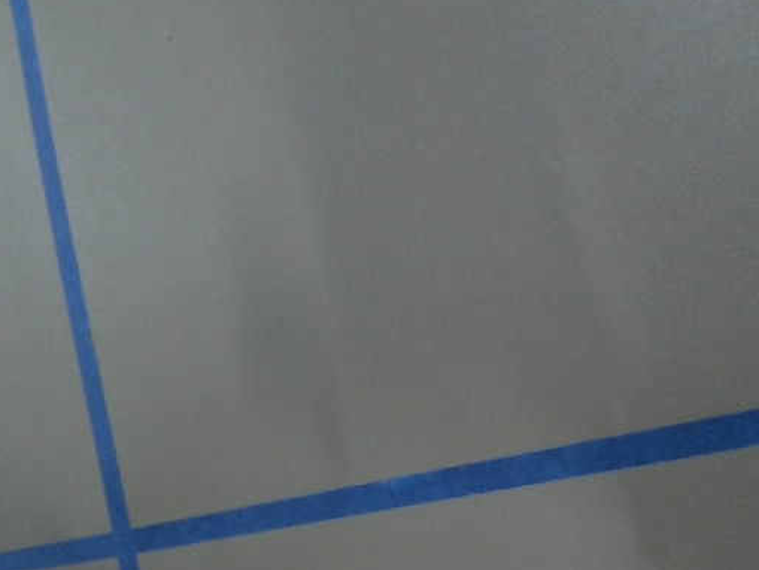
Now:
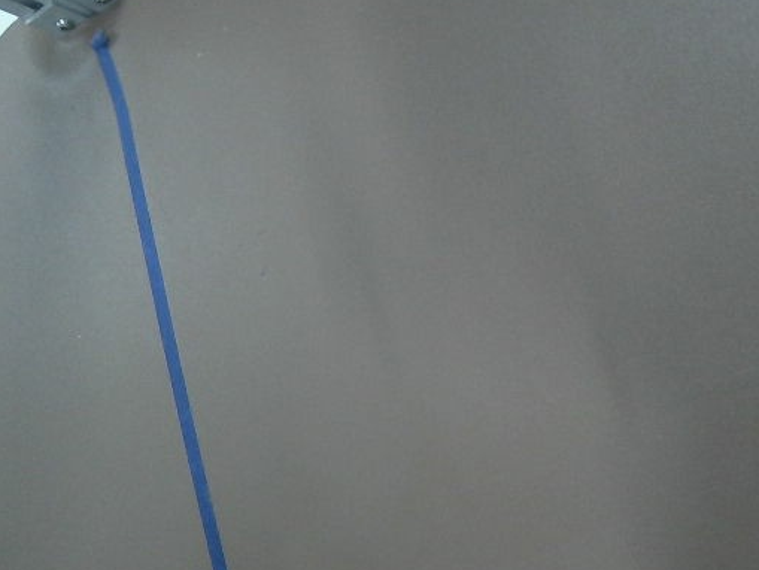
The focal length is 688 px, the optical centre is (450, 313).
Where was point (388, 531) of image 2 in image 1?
[326, 360]
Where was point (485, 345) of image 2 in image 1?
[465, 100]
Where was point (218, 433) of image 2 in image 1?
[104, 252]
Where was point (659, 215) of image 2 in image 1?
out of view
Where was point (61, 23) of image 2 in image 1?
out of view
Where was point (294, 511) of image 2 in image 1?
[201, 344]
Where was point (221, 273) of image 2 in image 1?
[114, 43]
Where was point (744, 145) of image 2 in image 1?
out of view
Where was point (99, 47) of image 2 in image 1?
out of view
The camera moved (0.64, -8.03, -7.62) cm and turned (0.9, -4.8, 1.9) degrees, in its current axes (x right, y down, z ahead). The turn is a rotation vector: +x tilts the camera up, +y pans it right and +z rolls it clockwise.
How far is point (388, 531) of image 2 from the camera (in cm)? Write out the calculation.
Same point in image 1: (326, 360)
Lens distortion: small
With the camera's turn undone = (326, 360) rotated by (-0.9, 4.8, -1.9) degrees = (386, 373)
Parallax in y = 373 − 531 = -158 px
Pixels from centre = 373 − 313 = 60 px
Depth = (focal length × move down − pixels from centre × move ahead) ÷ parallax = (688 × (-8.03) − 60 × (-7.62)) ÷ (-158) = (-5524.64 − (-457.2)) ÷ (-158) = -5067.44 ÷ (-158) = 32.1 cm
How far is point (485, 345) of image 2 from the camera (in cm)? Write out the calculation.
Same point in image 1: (465, 100)
Lens distortion: small
With the camera's turn undone = (465, 100) rotated by (-0.9, 4.8, -1.9) degrees = (516, 109)
Parallax in y = 109 − 345 = -236 px
Pixels from centre = 109 − 313 = -204 px
Depth = (focal length × move down − pixels from centre × move ahead) ÷ parallax = (688 × (-8.03) − (-204) × (-7.62)) ÷ (-236) = (-5524.64 − 1554.48) ÷ (-236) = -7079.12 ÷ (-236) = 30.0 cm
